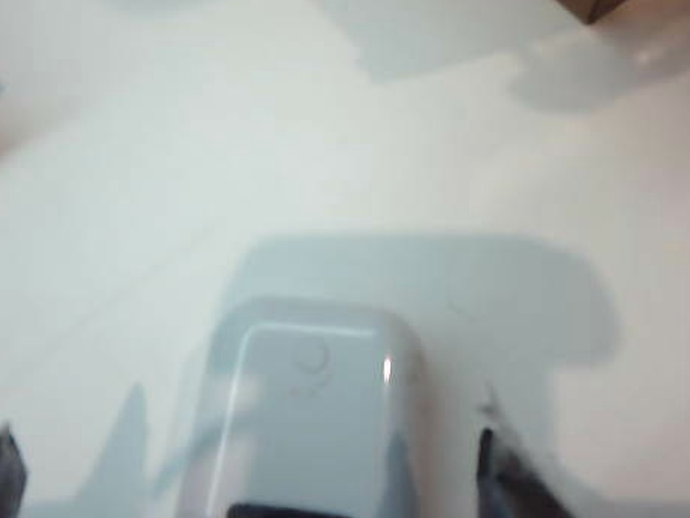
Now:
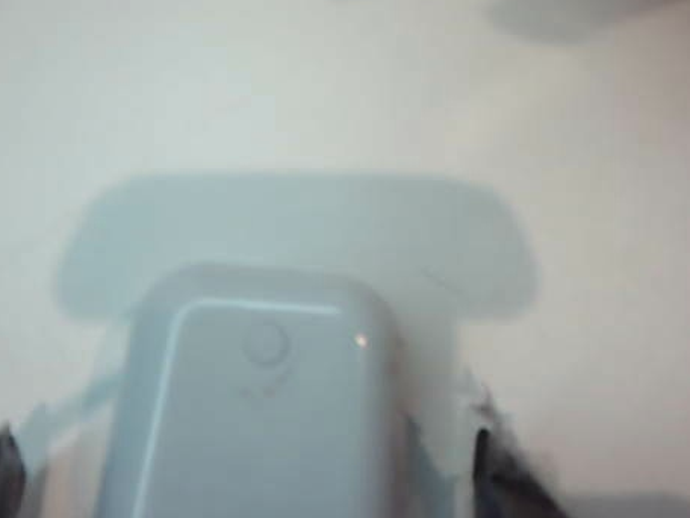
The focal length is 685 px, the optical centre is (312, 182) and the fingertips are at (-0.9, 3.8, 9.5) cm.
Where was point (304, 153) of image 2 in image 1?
[351, 208]
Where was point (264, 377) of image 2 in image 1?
[309, 382]
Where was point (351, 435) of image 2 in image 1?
[377, 429]
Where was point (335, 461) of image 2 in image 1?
[363, 448]
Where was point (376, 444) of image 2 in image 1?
[396, 436]
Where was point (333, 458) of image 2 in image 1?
[362, 446]
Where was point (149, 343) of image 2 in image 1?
[223, 354]
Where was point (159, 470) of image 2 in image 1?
[229, 450]
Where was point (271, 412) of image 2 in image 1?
[314, 410]
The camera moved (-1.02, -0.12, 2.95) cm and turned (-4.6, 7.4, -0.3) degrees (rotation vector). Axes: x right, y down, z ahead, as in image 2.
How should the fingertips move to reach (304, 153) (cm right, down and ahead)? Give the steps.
Same point in image 1: (351, 208)
Lens distortion: small
Without the rotation = (351, 208) rotated by (4.6, -7.4, 0.3) degrees = (262, 153)
Disparity in x = 262 - 304 = -42 px
Pixels from centre = 262 - 312 = -50 px
Depth = (focal length * move right - pixels from centre * move ahead) / disparity = (685 * (-1.02) - (-50) * 2.95) / (-42) = (-698.7 - (-147.5)) / (-42) = -551.2 / (-42) = 13.1 cm
Right of the camera = (x - centre x) * depth / focal length = (304 - 312) * 13.1 / 685 = -0.2 cm
Down from the camera = (y - centre y) * depth / focal length = (153 - 182) * 13.1 / 685 = -0.6 cm
From the fingertips = (right, down, depth) - fingertips = (-0.2, -0.6, 13.1) - (-0.9, 3.8, 9.5) = (0.7, -4.4, 3.6) cm
Would closing now pinch that exact spot? no
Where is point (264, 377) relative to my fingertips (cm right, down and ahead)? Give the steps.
Same point in image 1: (309, 382)
Lens distortion: small
Without the rotation = (309, 382) rotated by (4.6, -7.4, 0.3) degrees = (220, 325)
Disparity in y = 325 - 377 = -52 px
Pixels from centre = 325 - 182 = 143 px
Depth = (focal length * move down - pixels from centre * move ahead) / disparity = (685 * (-0.12) - 143 * 2.95) / (-52) = (-82.2 - 421.85) / (-52) = -504.05 / (-52) = 9.7 cm
Right of the camera = (x - centre x) * depth / focal length = (264 - 312) * 9.7 / 685 = -0.7 cm
Down from the camera = (y - centre y) * depth / focal length = (377 - 182) * 9.7 / 685 = 2.8 cm
From the fingertips = (right, down, depth) - fingertips = (-0.7, 2.8, 9.7) - (-0.9, 3.8, 9.5) = (0.2, -1.0, 0.2) cm
Would closing now pinch that exact spot? maybe
